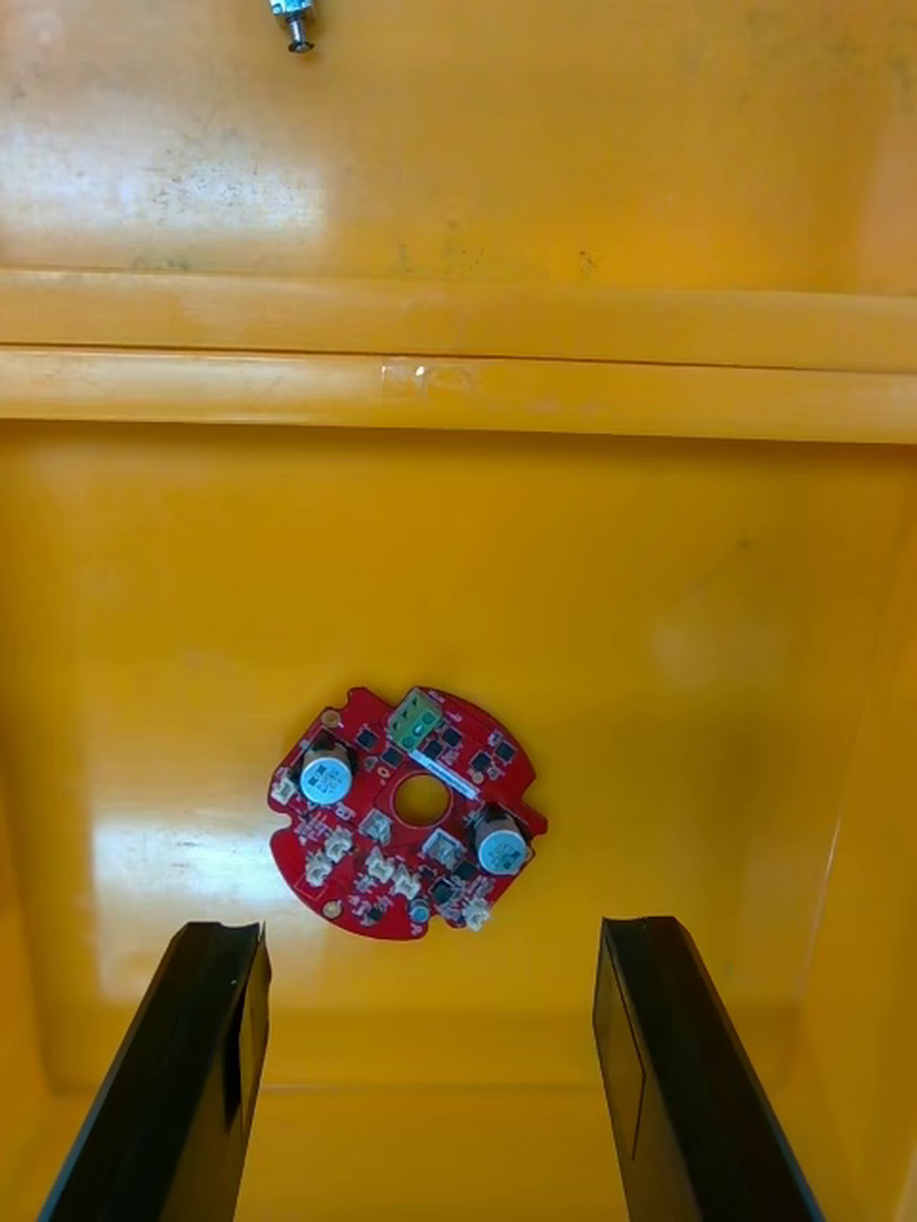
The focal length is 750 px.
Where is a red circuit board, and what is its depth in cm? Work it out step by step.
Location: (476, 760)
Endpoints: (324, 916), (484, 712)
Size in the image = √((484 - 324)² + (916 - 712)²) = 259 px
Physical size ≈ 9.0 cm
Depth = focal length × physical size / size in the image = 750 × 9.0 / 259 = 26.1 cm
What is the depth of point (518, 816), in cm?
25.8
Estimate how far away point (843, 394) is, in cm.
16.3
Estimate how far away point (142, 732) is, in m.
0.252
